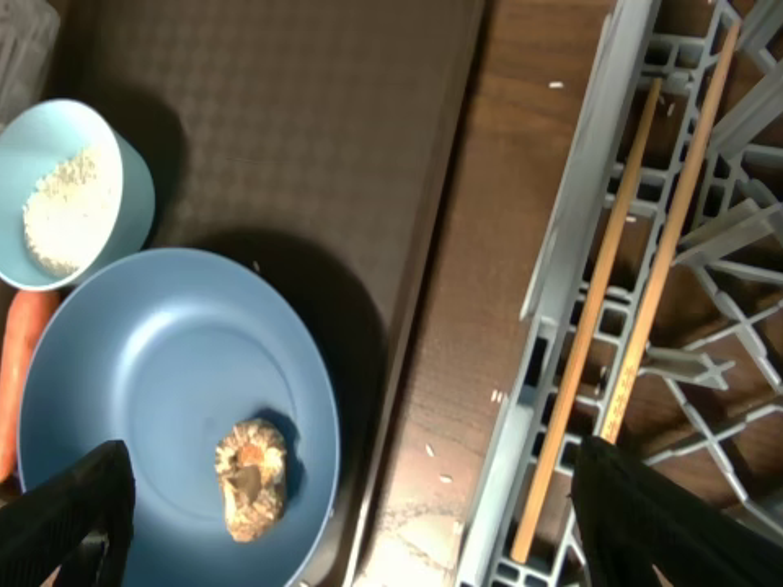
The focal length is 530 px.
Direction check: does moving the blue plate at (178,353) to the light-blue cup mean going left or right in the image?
Left.
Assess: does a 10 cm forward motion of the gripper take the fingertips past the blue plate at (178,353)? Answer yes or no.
No.
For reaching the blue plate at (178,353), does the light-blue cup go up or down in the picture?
Down.
